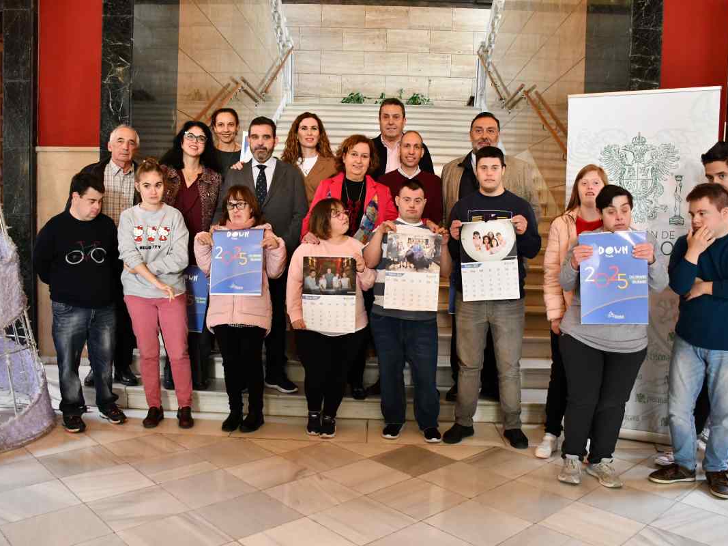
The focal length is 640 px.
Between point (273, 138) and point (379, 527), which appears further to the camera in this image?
point (273, 138)

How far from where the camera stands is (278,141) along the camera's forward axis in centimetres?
899

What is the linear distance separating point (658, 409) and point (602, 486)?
2.95 feet

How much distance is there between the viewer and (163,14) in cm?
583

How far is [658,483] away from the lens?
3.36 meters

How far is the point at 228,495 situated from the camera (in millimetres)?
3056

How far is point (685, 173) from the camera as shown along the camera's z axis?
3.75m

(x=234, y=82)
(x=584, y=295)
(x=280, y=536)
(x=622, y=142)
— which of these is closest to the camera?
(x=280, y=536)

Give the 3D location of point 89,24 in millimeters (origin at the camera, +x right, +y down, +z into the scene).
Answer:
(-2444, -2205, 5680)

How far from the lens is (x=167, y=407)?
4343 mm

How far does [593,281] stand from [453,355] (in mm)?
1387

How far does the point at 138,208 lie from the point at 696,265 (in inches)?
125

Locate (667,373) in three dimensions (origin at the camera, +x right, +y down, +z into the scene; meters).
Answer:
(1.84, 0.61, 3.85)

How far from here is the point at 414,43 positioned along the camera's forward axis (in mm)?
14241

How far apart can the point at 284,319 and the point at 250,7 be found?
6.76m

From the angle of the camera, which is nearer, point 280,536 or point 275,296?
point 280,536

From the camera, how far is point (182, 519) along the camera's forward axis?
2805 mm

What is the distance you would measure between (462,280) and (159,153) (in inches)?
131

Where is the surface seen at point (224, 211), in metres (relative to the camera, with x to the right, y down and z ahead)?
(-0.85, -0.37, 3.89)

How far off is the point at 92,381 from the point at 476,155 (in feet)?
10.1

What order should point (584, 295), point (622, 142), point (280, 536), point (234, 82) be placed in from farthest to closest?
1. point (234, 82)
2. point (622, 142)
3. point (584, 295)
4. point (280, 536)

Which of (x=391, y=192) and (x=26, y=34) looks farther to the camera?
(x=26, y=34)

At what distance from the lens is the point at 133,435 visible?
3900 millimetres
